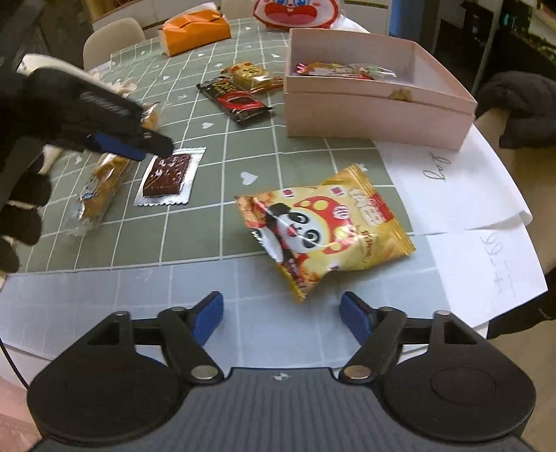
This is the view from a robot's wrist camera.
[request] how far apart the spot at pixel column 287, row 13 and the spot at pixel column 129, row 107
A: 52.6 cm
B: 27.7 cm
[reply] A: 52.6 cm
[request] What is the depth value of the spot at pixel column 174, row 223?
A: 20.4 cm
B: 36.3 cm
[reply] A: 20.4 cm
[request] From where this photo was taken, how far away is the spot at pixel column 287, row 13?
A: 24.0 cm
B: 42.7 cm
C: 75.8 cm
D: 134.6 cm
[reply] B: 42.7 cm
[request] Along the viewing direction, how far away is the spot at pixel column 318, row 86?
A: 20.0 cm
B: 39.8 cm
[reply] A: 20.0 cm
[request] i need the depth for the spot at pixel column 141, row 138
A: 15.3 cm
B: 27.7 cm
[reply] A: 15.3 cm
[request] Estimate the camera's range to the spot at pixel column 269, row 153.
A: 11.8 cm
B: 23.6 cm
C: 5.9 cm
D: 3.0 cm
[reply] B: 23.6 cm
